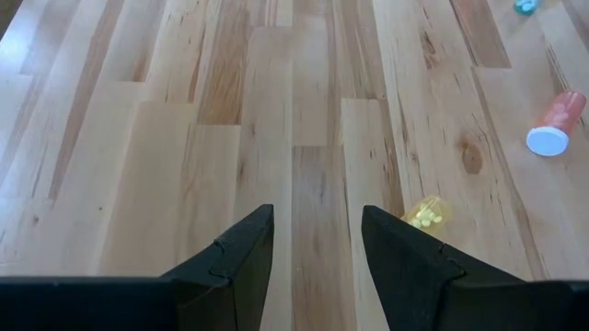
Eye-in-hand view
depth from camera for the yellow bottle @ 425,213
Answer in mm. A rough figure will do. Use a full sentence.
Seen from the camera, the yellow bottle @ 425,213 lies at a depth of 227 millimetres.
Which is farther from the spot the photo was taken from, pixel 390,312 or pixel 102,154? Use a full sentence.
Between pixel 390,312 and pixel 102,154, the one lying at greater depth is pixel 102,154.
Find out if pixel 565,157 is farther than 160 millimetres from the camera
Yes
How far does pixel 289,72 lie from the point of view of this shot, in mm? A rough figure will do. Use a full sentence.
In this image, the depth of pixel 289,72 is roughly 279 millimetres.
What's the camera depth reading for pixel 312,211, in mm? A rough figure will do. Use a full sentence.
Pixel 312,211 sits 227 millimetres from the camera.
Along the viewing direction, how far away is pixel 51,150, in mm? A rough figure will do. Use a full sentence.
In camera coordinates, pixel 51,150 has a depth of 237 millimetres.
